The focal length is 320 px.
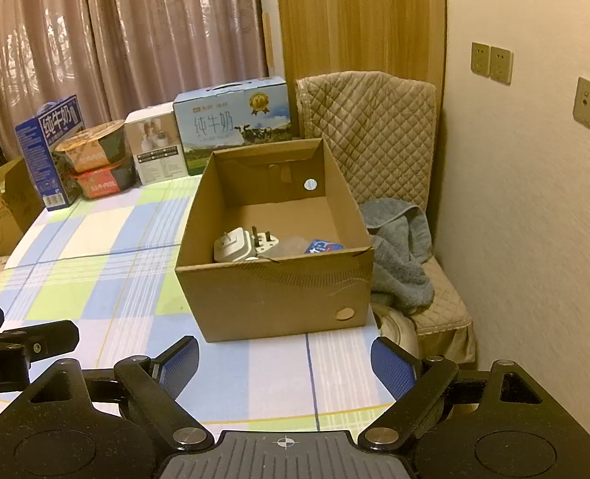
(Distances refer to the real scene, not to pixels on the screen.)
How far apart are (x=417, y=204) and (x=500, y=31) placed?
60.0 cm

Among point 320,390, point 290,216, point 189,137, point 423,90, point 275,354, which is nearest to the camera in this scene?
point 320,390

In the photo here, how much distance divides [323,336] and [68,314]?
1.367 feet

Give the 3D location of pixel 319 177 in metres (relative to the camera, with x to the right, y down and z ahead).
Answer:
(0.047, -0.119, 0.624)

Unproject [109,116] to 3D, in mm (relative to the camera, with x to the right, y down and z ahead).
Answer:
(-981, -675, 1461)

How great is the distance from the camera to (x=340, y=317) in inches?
15.10

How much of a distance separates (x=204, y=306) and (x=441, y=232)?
93.7 centimetres

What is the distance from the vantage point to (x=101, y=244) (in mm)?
593

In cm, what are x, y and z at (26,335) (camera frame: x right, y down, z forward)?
(-13.4, 4.5, 11.7)

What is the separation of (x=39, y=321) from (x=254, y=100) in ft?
2.096

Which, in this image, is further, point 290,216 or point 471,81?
point 471,81

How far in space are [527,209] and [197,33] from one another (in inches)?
60.71

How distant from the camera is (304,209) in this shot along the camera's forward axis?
0.623 metres

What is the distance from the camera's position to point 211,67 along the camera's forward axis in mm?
1427

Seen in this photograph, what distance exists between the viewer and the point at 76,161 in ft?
2.175

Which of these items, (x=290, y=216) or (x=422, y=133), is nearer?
(x=290, y=216)

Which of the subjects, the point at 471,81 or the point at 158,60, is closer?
the point at 471,81

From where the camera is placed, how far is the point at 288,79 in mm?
820

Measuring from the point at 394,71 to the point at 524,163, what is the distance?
44.9 cm

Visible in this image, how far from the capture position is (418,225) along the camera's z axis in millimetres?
941

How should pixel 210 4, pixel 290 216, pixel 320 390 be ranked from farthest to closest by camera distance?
pixel 210 4 → pixel 290 216 → pixel 320 390

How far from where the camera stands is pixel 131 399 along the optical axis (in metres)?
0.068

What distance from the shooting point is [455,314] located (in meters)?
0.778
